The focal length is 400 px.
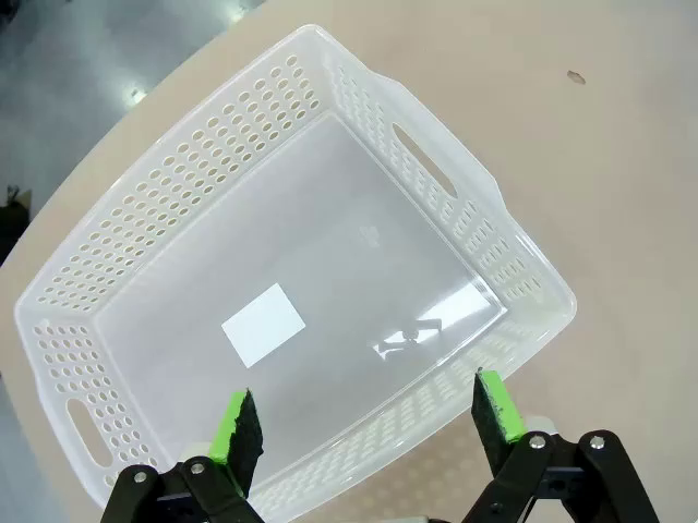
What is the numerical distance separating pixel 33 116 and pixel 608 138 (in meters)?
2.288

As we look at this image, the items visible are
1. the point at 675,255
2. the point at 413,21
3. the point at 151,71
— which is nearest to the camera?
the point at 675,255

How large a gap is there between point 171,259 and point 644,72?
1.337 ft

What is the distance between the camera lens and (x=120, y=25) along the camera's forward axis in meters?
1.427

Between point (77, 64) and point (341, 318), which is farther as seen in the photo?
point (77, 64)

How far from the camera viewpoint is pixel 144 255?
268mm

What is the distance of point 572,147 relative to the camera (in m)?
0.236

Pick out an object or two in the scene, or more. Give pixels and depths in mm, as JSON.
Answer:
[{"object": "white label", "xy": [263, 325], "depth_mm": 253}, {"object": "basket wall", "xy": [173, 173], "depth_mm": 226}]

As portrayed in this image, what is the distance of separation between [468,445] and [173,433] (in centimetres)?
20.6

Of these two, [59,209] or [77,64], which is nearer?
[59,209]

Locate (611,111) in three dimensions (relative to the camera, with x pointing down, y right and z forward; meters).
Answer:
(-0.117, 0.196, 0.234)

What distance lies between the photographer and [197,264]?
267 millimetres

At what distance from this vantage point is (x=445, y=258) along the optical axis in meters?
0.241

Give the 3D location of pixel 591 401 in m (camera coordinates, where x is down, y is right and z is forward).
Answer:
(0.087, 0.158, 0.213)

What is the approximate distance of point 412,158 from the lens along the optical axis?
0.224 metres

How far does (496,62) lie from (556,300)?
0.609 feet

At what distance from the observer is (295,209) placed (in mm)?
260

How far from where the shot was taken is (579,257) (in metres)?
0.226
